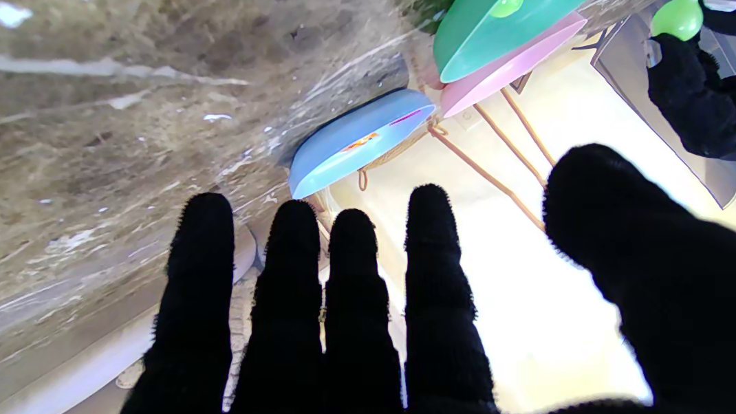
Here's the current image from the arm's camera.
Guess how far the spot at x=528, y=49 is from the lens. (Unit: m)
0.325 meters

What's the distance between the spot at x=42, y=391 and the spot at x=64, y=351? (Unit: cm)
5.3 centimeters

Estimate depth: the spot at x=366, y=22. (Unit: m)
0.164 meters

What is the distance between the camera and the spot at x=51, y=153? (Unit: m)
0.121 meters

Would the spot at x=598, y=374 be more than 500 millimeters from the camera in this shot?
yes

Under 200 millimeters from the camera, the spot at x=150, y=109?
yes

